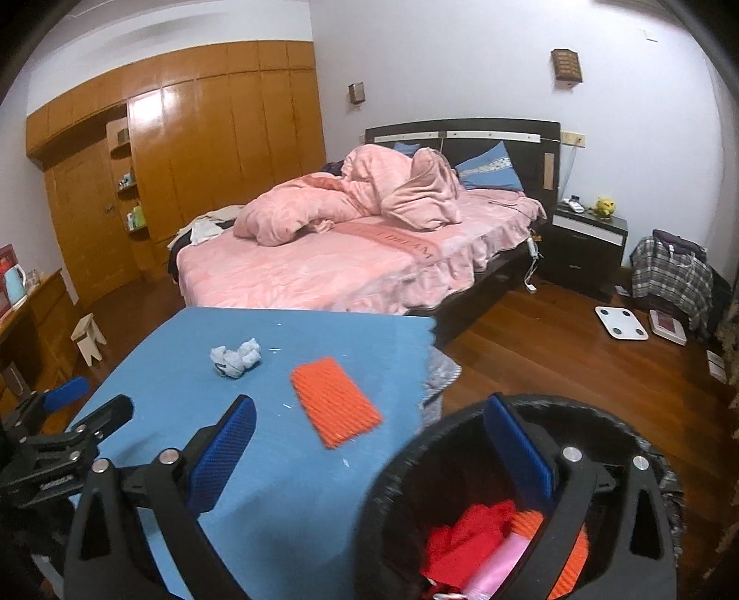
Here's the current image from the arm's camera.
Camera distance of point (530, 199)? 60.5 inches
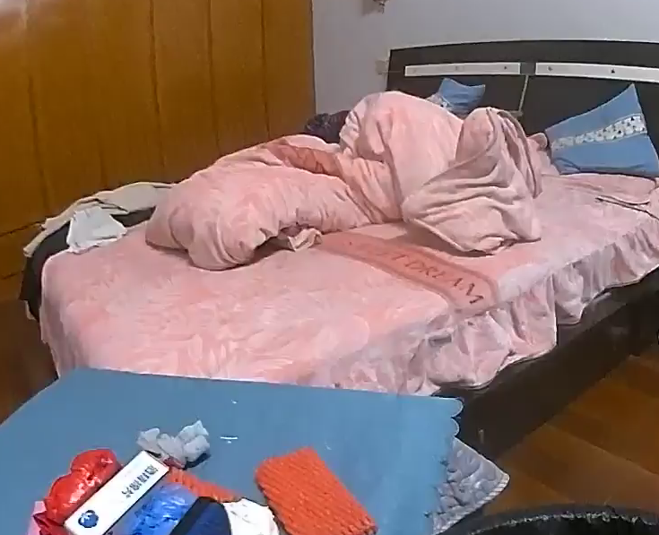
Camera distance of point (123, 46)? 118.2 inches
